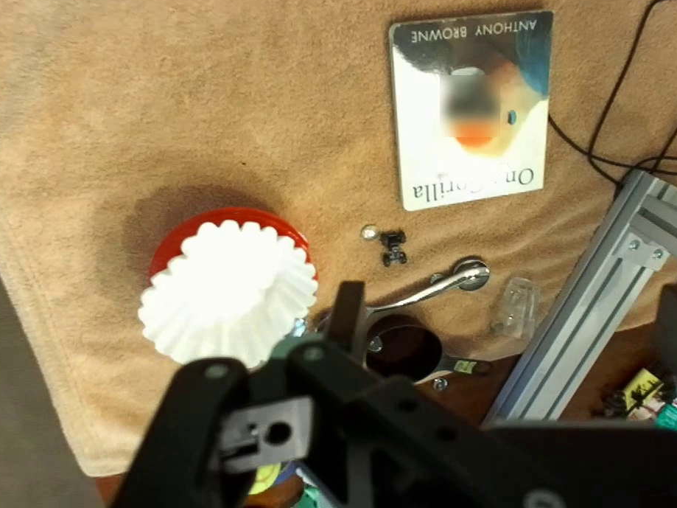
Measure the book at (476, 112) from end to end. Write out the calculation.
True size ≈ 18.2 cm
Edge pixels: (470, 16), (483, 197)
Size in the image = sqrt((483 - 470)^2 + (197 - 16)^2) = 181 px
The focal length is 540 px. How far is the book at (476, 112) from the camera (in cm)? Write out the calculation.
Depth = focal length * true size / size in the image = 540 * 18.2 / 181 = 54.3 cm
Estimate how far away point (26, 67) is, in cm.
42.2
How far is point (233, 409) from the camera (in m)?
0.101
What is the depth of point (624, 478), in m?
0.084
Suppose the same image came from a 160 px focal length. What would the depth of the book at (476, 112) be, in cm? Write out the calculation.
Depth = focal length * true size / size in the image = 160 * 18.2 / 181 = 16.1 cm
